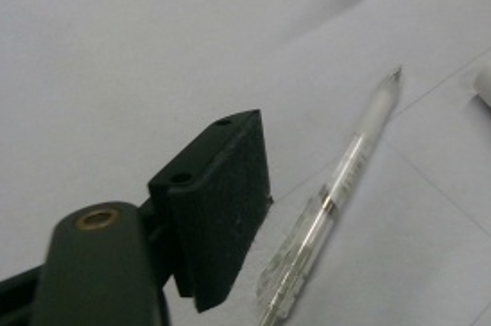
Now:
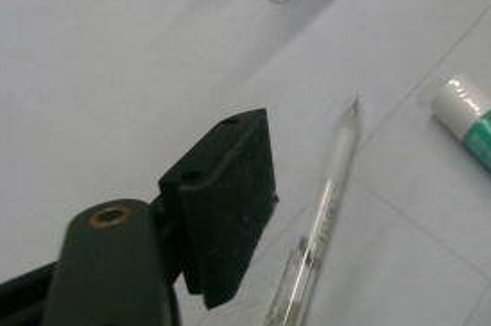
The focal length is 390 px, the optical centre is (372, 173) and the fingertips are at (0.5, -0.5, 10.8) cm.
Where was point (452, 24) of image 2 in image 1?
out of view
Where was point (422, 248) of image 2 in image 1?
[449, 219]
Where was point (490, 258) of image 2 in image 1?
out of view
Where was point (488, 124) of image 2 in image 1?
out of view
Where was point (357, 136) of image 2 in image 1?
[394, 103]
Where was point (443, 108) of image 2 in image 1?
[487, 85]
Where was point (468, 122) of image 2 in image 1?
out of view
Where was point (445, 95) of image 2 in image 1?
[490, 71]
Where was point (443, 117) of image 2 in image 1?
[486, 96]
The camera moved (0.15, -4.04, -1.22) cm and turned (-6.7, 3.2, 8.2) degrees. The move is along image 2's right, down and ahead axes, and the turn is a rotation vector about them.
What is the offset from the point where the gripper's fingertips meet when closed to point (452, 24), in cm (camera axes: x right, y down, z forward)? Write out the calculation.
Same point in image 1: out of view, so can't triangulate
Depth by eye ≈ 24.6 cm
Right of the camera = (x − centre x) × depth / focal length = (452 − 372) × 24.6 / 390 = 5.0 cm
Down from the camera = (y − centre y) × depth / focal length = (24 − 173) × 24.6 / 390 = -9.4 cm
Offset = (right, down, depth) − fingertips = (5.0, -9.4, 24.6) − (0.5, -0.5, 10.8) = (4.5, -8.9, 13.8) cm
Would closing now pinch that exact spot? no
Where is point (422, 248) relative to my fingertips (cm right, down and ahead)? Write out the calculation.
Same point in image 1: (449, 219)
Lens distortion: small
Corrected for the turn = (449, 219) rotated by (6.7, -3.2, -8.2) degrees = (429, 163)
Parallax in y = 163 − 248 = -85 px
Pixels from centre = 163 − 173 = -10 px
Depth = (focal length × move down − pixels from centre × move ahead) / parallax = (390 × (-4.04) − (-10) × (-1.22)) / (-85) = (-1575.6 − 12.2) / (-85) = -1587.8 / (-85) = 18.7 cm
Right of the camera = (x − centre x) × depth / focal length = (422 − 372) × 18.7 / 390 = 2.4 cm
Down from the camera = (y − centre y) × depth / focal length = (248 − 173) × 18.7 / 390 = 3.6 cm
Offset = (right, down, depth) − fingertips = (2.4, 3.6, 18.7) − (0.5, -0.5, 10.8) = (1.9, 4.1, 7.9) cm
Would closing now pinch that exact spot? no
